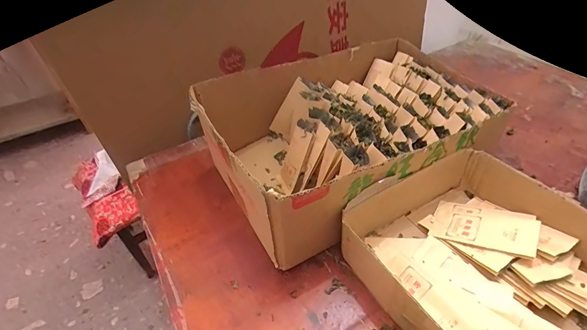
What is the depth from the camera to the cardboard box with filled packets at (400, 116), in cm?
49.1
